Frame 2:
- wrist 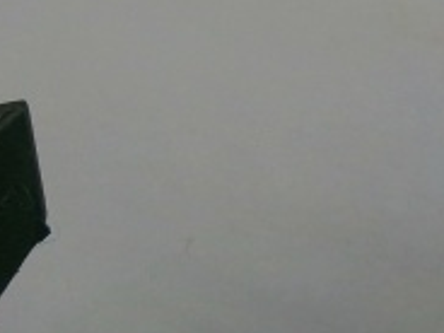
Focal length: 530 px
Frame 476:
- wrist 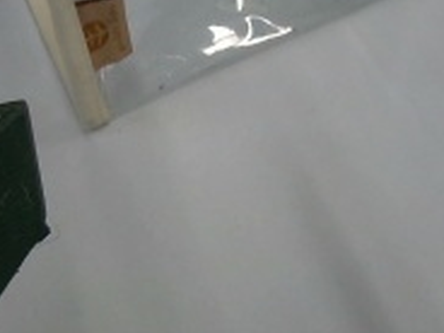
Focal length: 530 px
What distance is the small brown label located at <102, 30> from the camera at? 188 millimetres
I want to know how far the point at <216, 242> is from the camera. 195 millimetres
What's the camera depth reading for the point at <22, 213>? 84 millimetres
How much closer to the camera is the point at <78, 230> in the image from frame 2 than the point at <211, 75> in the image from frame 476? 43 millimetres
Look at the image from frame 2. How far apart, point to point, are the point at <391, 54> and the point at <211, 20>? 97 millimetres
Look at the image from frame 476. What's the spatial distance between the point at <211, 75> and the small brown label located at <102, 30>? 55 millimetres
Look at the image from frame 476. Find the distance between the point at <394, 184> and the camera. 194 millimetres
